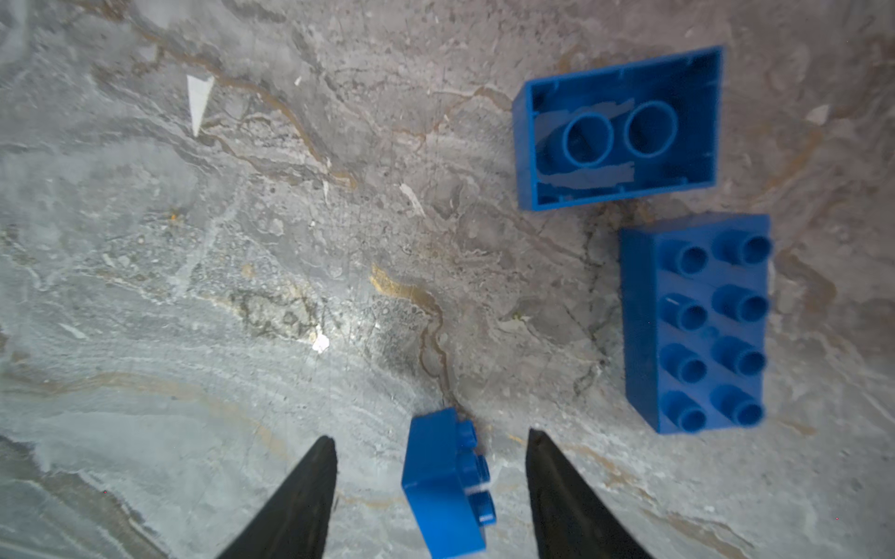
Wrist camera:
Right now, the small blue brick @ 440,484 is 16 millimetres from the gripper tips.
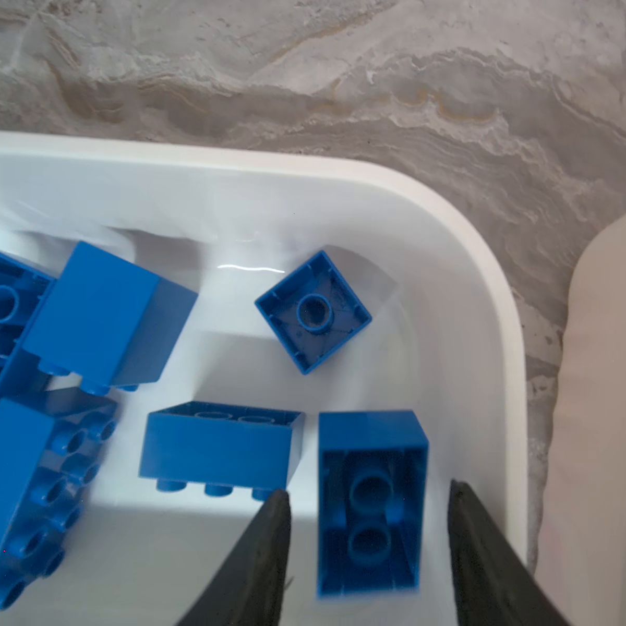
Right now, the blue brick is 15 millimetres from the gripper tips.
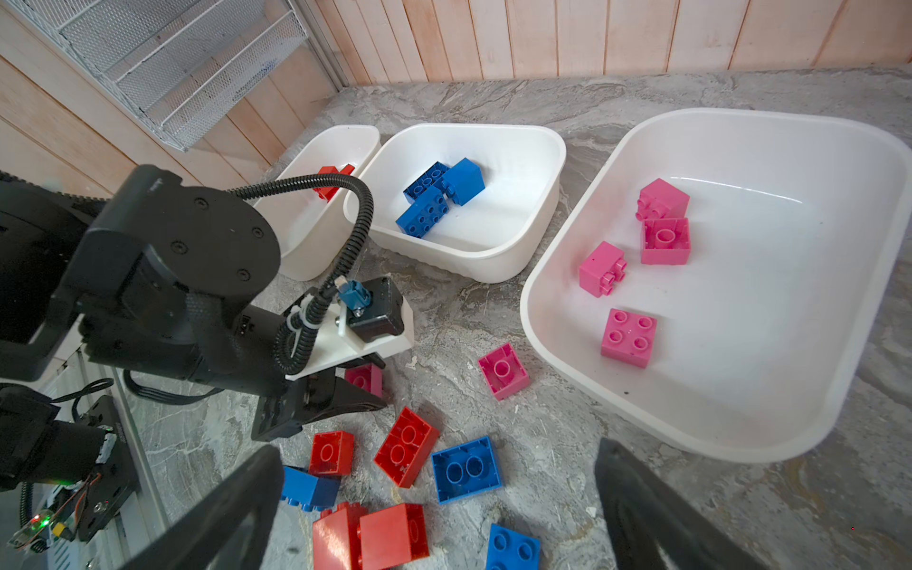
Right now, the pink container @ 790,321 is 282 millimetres from the gripper tips.
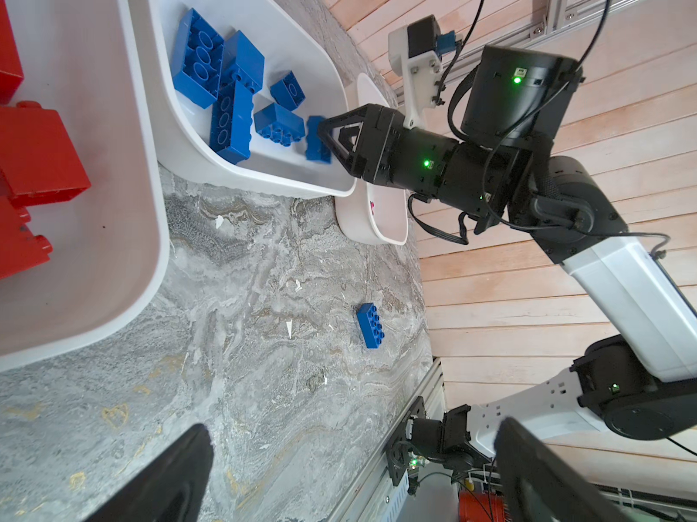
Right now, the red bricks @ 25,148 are 197 millimetres from the gripper tips.
